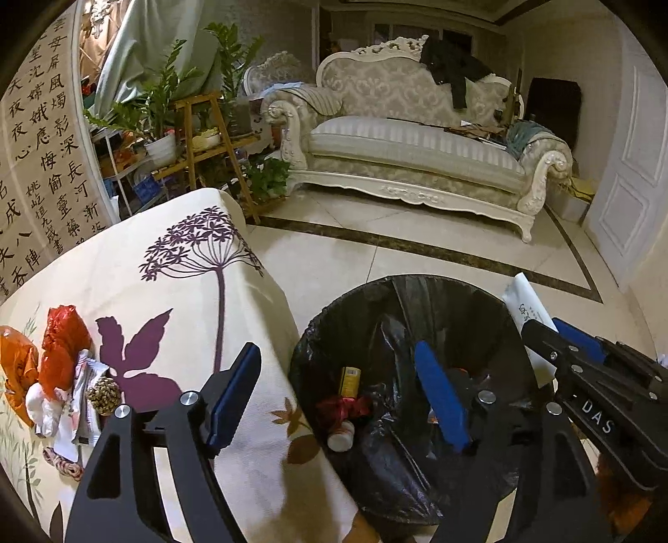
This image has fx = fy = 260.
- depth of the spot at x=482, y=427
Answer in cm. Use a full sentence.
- The distance from the camera to the spot at x=482, y=427 comes out to 6 cm.
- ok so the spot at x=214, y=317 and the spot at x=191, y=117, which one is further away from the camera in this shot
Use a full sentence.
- Of the spot at x=214, y=317 and the spot at x=191, y=117, the more distant from the viewpoint is the spot at x=191, y=117.
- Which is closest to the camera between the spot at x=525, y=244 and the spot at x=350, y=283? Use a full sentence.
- In this photo, of the spot at x=525, y=244 and the spot at x=350, y=283, the one closer to the camera is the spot at x=350, y=283.
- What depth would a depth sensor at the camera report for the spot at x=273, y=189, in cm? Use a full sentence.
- Seen from the camera, the spot at x=273, y=189 lies at a depth of 128 cm.
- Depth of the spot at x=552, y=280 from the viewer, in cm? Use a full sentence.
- In camera coordinates, the spot at x=552, y=280 has a depth of 108 cm.
